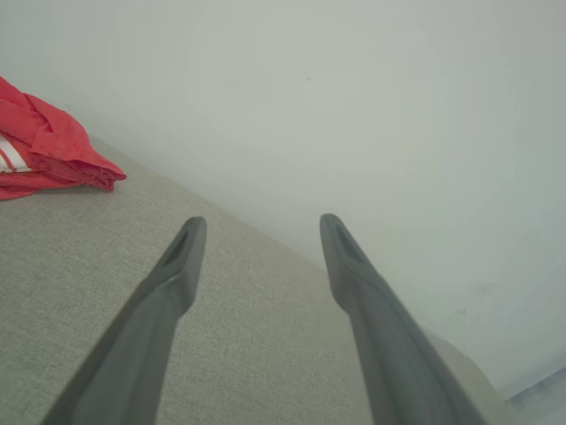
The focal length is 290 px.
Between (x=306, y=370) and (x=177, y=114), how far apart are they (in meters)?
0.519

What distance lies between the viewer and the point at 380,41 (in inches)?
20.43

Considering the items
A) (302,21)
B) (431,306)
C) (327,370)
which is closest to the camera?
(327,370)

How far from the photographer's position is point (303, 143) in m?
0.604

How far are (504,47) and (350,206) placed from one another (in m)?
0.429

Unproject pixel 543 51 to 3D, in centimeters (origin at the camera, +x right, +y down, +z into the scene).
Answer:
(50.5, -31.2, 52.6)

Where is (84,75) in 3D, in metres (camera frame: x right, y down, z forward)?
(-0.400, -0.275, 0.542)

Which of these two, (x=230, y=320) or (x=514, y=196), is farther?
(x=514, y=196)

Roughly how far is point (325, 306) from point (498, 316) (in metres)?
0.717

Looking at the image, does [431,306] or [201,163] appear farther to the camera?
[431,306]

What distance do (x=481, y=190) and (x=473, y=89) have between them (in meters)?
0.232

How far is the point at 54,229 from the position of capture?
25.8cm

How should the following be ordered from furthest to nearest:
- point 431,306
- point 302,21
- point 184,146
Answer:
point 431,306, point 184,146, point 302,21

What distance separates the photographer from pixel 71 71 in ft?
1.767

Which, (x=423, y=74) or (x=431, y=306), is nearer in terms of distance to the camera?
(x=423, y=74)

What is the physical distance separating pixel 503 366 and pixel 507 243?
1.678 ft

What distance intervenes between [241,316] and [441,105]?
21.84 inches

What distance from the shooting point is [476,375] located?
596 mm

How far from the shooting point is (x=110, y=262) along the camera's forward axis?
0.267 meters

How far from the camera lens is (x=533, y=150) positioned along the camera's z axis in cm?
61.2

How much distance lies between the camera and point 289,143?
1.981 ft

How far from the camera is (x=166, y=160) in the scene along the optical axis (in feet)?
2.039

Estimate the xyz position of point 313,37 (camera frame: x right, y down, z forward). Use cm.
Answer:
(5.7, -32.3, 51.5)
